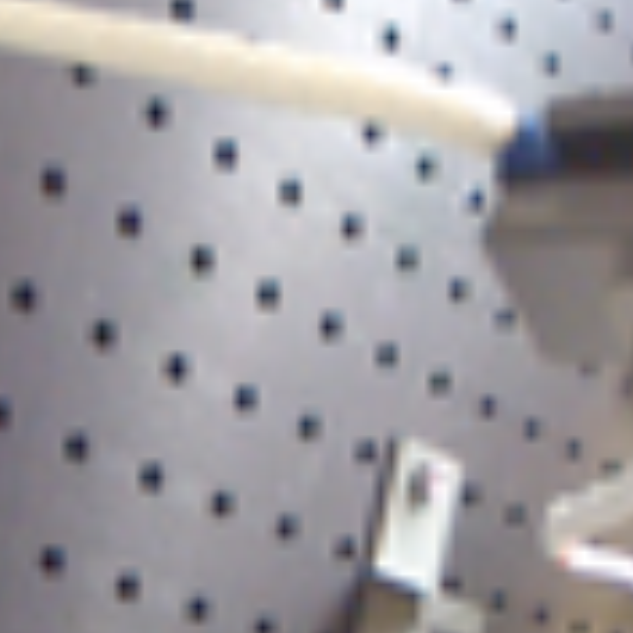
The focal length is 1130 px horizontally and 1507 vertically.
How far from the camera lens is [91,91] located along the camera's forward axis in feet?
1.00

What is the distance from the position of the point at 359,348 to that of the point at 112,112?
0.338 ft

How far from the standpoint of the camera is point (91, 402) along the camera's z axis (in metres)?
0.31

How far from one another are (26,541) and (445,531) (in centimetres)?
15.2

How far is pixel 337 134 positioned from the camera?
14.00 inches

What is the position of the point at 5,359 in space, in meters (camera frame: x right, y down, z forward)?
(-0.083, 0.009, 0.293)

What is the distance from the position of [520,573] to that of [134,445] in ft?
0.55

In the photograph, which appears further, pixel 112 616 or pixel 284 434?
pixel 284 434

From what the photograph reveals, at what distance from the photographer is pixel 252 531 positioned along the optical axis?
343 mm

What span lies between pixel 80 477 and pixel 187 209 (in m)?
0.07

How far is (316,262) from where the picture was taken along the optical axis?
352 mm

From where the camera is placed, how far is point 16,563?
297 mm

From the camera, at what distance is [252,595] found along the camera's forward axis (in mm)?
344

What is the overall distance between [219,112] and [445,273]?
0.10 m

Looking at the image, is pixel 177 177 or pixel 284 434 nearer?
pixel 177 177

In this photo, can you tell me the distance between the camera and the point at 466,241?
391 millimetres

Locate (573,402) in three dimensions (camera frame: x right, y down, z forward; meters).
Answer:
(0.099, 0.025, 0.429)

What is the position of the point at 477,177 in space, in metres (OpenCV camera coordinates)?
(0.056, -0.037, 0.392)

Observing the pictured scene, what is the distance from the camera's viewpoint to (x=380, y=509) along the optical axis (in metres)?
0.37

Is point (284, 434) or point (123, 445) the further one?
point (284, 434)

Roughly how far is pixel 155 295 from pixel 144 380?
0.061ft
